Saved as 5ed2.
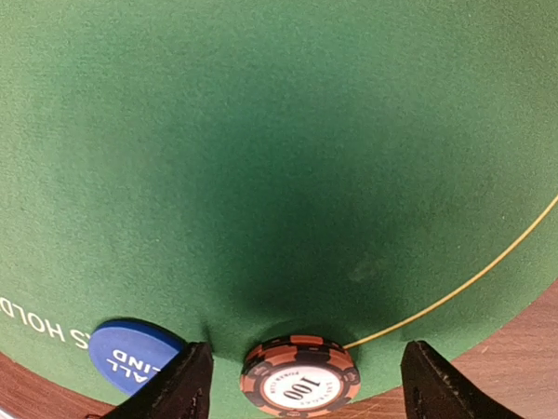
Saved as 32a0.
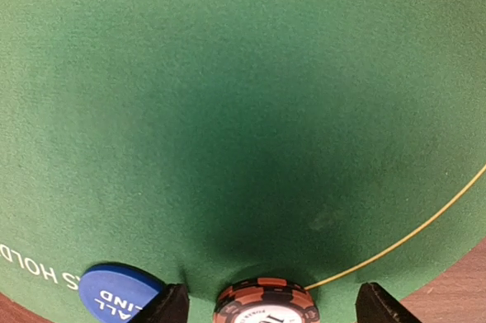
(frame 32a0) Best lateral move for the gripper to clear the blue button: right.
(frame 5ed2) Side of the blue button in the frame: left.
